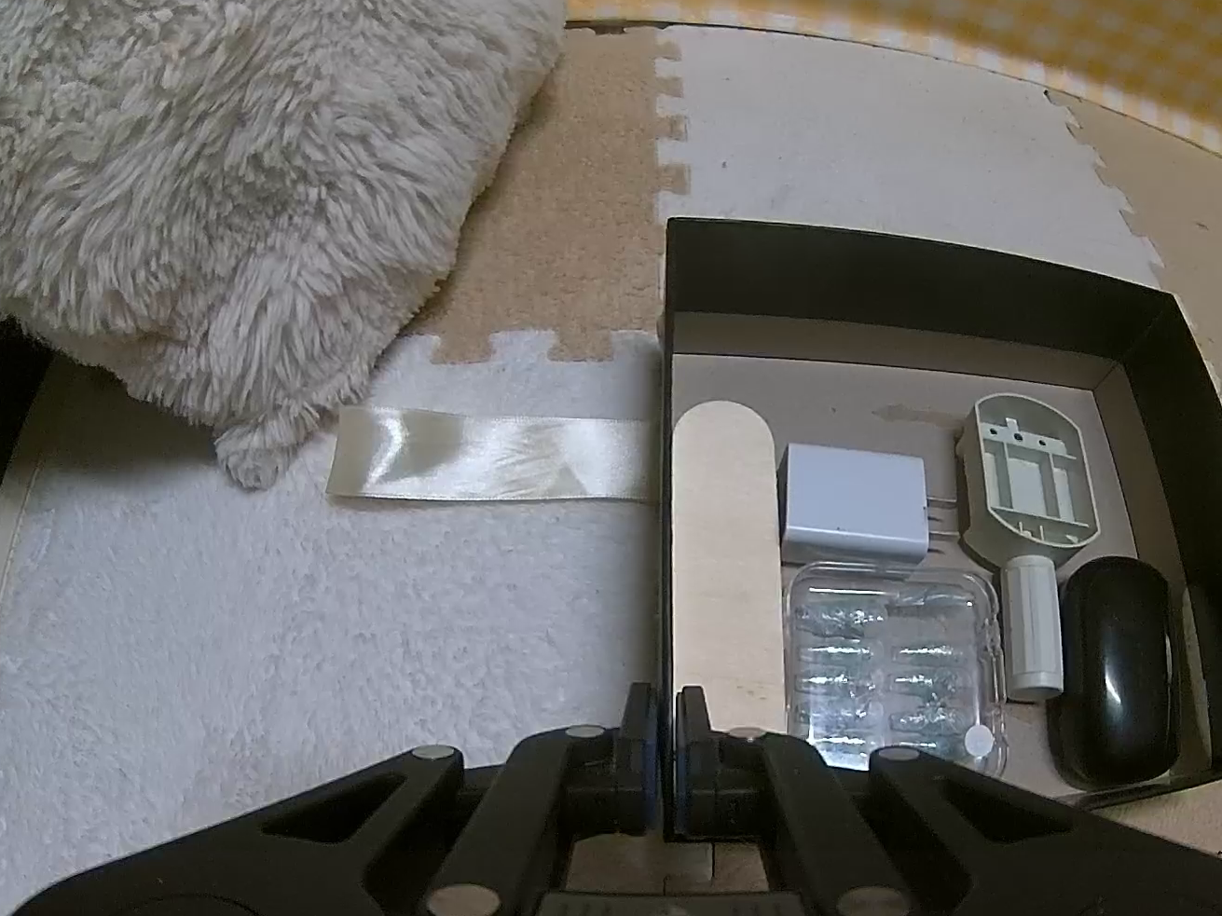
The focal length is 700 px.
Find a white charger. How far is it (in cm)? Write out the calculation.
Location: (851, 502)
Edge pixels: (852, 450), (853, 562)
Apparent size = √((853 − 852)² + (562 − 450)²) = 112 px
Real size ≈ 3.6 cm
Depth = focal length × real size ÷ apparent size = 700 × 3.6 ÷ 112 = 22.5 cm
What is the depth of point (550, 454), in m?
0.237
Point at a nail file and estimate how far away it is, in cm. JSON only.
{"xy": [727, 550], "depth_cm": 21.1}
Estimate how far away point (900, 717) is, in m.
0.203
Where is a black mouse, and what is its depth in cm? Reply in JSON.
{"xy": [1114, 670], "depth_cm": 18.8}
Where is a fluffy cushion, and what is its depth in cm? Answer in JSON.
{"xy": [205, 140], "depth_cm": 14.1}
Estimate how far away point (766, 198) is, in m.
0.301
